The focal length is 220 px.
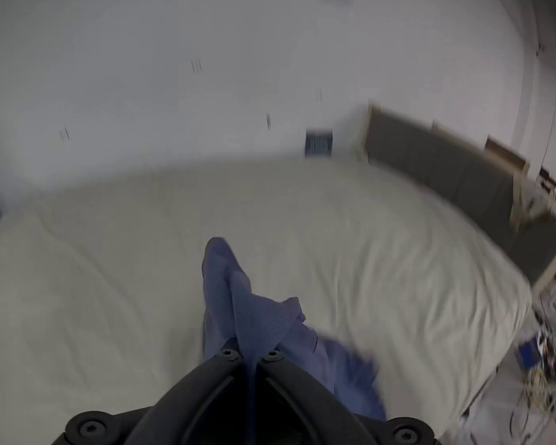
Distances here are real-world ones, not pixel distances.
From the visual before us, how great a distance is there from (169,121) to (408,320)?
1.082 metres

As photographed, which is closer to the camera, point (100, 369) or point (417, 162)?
point (100, 369)

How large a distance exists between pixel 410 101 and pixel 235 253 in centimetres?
159.0

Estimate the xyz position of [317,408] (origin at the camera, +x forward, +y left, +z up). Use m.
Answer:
(0.052, -0.014, -0.056)

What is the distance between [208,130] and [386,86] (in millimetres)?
1097

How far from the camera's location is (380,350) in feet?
1.084

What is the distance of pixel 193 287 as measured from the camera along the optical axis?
1.292ft

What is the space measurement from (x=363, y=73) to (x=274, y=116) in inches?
23.74

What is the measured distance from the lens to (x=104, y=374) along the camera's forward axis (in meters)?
0.222

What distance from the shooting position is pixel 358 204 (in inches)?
27.95

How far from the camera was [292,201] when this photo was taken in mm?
691

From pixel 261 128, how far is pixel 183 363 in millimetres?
1026

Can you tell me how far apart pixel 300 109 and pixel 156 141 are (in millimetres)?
711

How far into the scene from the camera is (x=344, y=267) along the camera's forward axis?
483 mm

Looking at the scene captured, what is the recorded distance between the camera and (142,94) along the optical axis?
730mm

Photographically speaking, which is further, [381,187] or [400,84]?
[400,84]

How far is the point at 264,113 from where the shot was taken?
1.005 meters

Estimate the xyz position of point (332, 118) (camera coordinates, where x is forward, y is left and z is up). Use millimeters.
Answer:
(1156, -310, 578)

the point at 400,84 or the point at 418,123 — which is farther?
the point at 400,84

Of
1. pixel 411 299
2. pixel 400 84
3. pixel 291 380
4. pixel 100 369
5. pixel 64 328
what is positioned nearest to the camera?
pixel 291 380

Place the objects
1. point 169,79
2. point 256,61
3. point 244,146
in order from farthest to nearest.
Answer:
point 244,146 > point 256,61 > point 169,79

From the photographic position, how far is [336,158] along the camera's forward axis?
1068 mm

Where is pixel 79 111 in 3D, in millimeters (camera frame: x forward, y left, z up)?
(625, 822, 506)
